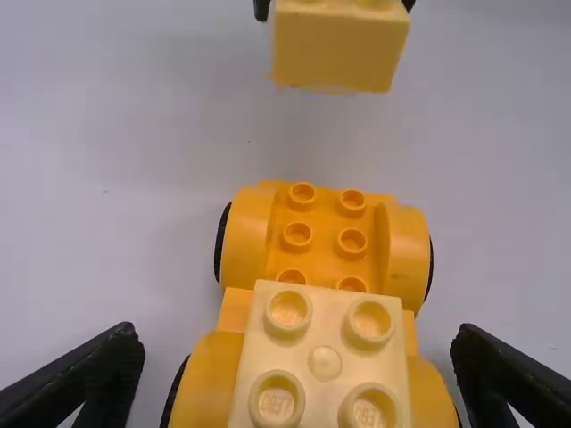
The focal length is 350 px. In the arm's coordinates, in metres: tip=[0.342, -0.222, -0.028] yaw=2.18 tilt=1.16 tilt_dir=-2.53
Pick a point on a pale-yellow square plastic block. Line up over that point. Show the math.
Pale-yellow square plastic block: at (324, 357)
Going straight down, the gripper lands at: (294, 343)
Offset right in the image ≈ 0.006 m
Offset up in the image ≈ -0.013 m
Image right, in the arm's axes = (cos(yaw), sin(yaw)) = (cos(2.18), sin(2.18)) = (-0.572, 0.820)
Image up, in the arm's axes = (-sin(yaw), cos(yaw)) = (-0.820, -0.572)
Move = offset right * image right + offset up * image up = 0.006 * (-0.572, 0.820) + (-0.013) * (-0.820, -0.572) = (0.007, 0.012) m
Goal = tip + move = (0.342, -0.222) + (0.007, 0.012) = (0.349, -0.210) m
Distance to move = sqrt(0.007^2 + 0.012^2) = 0.014 m
Lined up before moving (within 0.02 m)? 0.014 < 0.02, so yes
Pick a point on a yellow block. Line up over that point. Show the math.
Yellow block: at (351, 240)
Going straight down, the gripper lands at: (294, 343)
Offset right in the image ≈ 0.017 m
Offset up in the image ≈ 0.028 m
Image right, in the arm's axes = (cos(yaw), sin(yaw)) = (cos(2.18), sin(2.18)) = (-0.572, 0.820)
Image up, in the arm's axes = (-sin(yaw), cos(yaw)) = (-0.820, -0.572)
Move = offset right * image right + offset up * image up = 0.017 * (-0.572, 0.820) + 0.028 * (-0.820, -0.572) = (-0.033, -0.002) m
Goal = tip + move = (0.342, -0.222) + (-0.033, -0.002) = (0.309, -0.224) m
Distance to move = sqrt((-0.033)^2 + (-0.002)^2) = 0.033 m
Lined up before moving (within 0.02 m)? 0.033 >= 0.02, so no
